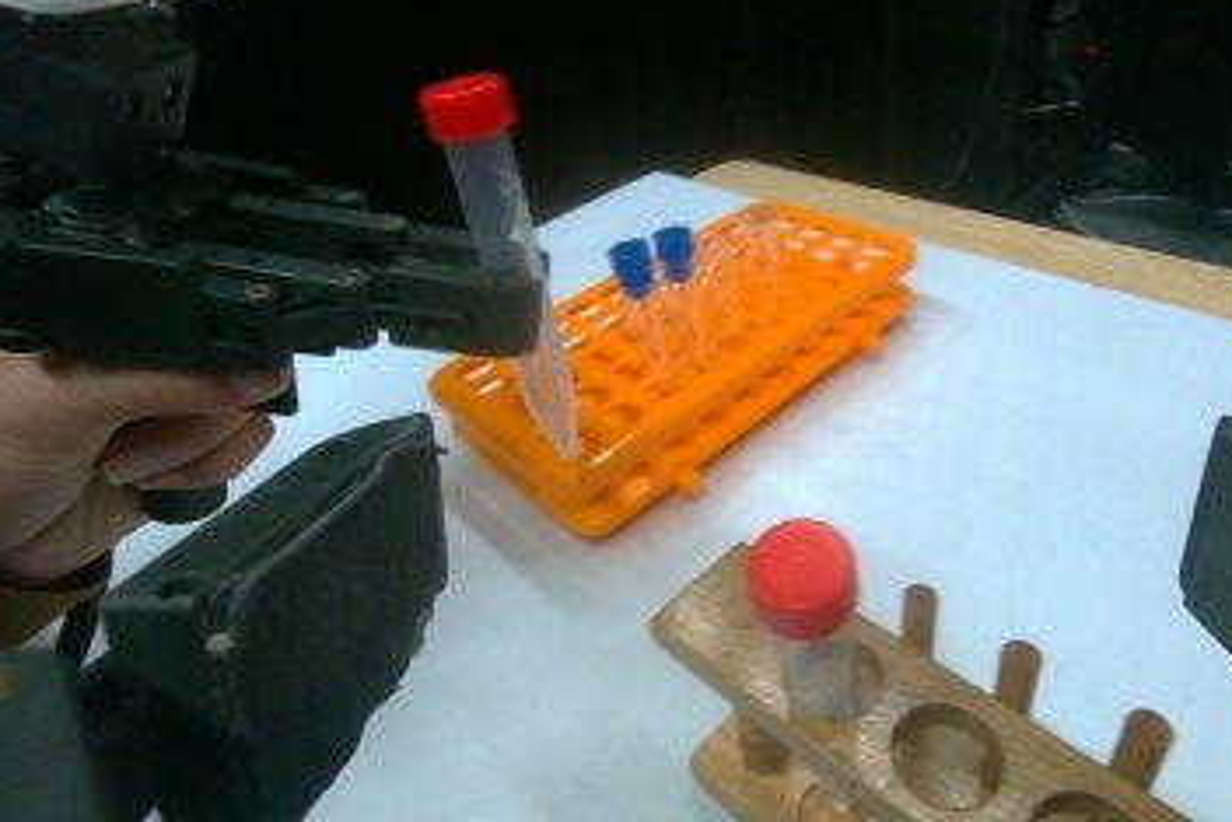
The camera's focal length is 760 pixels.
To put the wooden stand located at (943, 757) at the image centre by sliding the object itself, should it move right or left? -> left
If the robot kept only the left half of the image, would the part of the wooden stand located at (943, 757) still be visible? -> no
